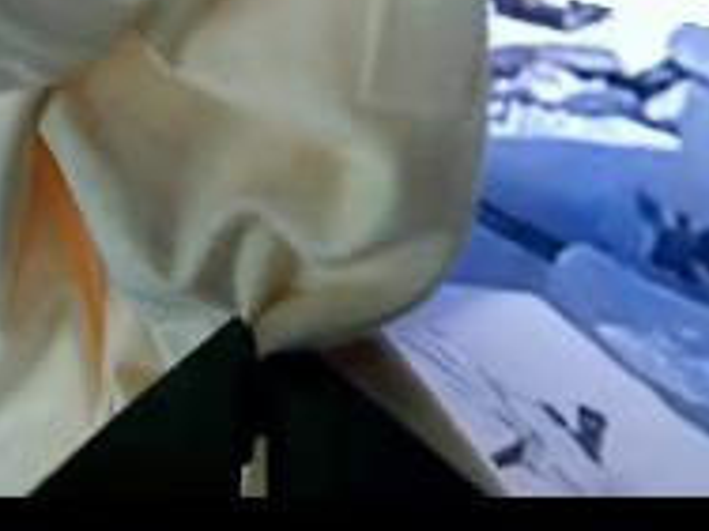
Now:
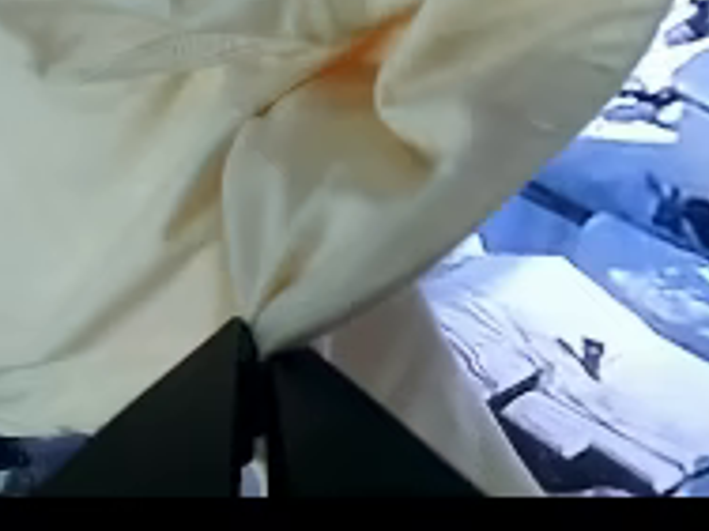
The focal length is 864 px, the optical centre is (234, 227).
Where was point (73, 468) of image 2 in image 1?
on the gripper
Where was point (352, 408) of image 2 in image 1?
on the gripper
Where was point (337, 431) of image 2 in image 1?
on the gripper
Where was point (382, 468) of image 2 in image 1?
on the gripper
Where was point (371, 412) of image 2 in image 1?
on the gripper
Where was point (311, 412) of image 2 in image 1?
on the gripper
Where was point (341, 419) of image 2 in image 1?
on the gripper
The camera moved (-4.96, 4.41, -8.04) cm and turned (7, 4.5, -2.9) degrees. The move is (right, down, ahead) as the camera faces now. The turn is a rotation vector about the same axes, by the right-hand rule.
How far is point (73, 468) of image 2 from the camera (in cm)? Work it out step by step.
In image 1: it moves with the camera, so can't triangulate
Estimated depth ≈ 11.0 cm
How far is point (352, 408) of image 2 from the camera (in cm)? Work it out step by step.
In image 1: it moves with the camera, so can't triangulate
Estimated depth ≈ 11.6 cm
